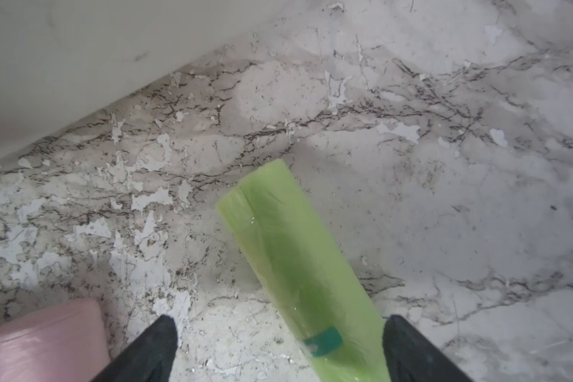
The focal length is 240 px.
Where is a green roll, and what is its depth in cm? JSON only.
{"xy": [304, 272], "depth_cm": 12.7}
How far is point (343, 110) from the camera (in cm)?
17.9
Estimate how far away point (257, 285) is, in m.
0.165
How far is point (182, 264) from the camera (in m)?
0.163
